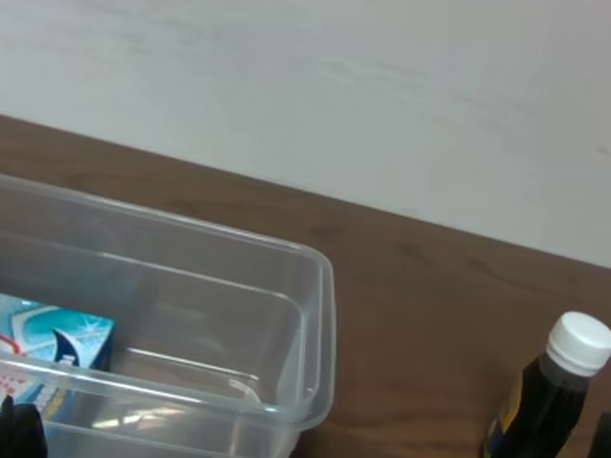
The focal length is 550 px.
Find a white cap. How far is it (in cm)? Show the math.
Location: (582, 338)
Edge pixels: (568, 370), (593, 319)
Apparent span = √((593 − 568)² + (370 − 319)²) = 57 px
Physical span ≈ 3.1 cm
Depth = focal length × physical span ÷ apparent span = 550 × 3.1 ÷ 57 = 29.9 cm
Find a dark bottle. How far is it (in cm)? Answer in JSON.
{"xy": [533, 423], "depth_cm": 29.6}
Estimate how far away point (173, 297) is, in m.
0.323
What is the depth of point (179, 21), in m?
0.534
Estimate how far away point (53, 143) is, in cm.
56.8
